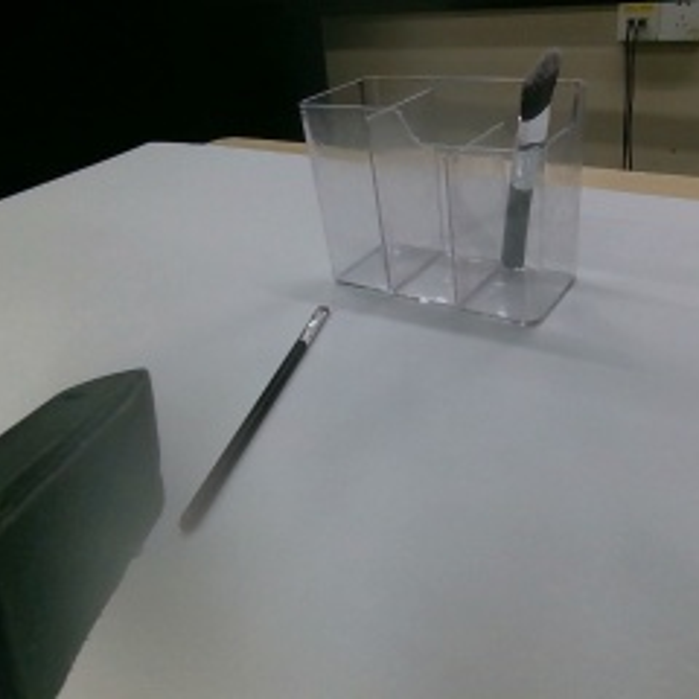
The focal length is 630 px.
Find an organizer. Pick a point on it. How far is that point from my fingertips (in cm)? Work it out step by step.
Where the fingertips would meet: at (456, 396), depth ~ 11.2 cm
Organizer: at (409, 138), depth ~ 28.2 cm
Forward = object depth - fingertip depth = 28.2 - 11.2 = 17.0 cm
Right of the fingertips ~ -0.7 cm
Down from the fingertips ~ -10.3 cm
Straight-line distance = sqrt(forward**2 + right**2 + down**2) = sqrt(17.0**2 + (-0.7)**2 + (-10.3)**2) = 19.9 cm
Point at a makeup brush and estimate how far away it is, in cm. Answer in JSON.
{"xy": [543, 80], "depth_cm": 22.8}
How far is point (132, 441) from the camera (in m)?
0.08
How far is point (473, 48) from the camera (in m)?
1.53
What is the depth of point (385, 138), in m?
0.29
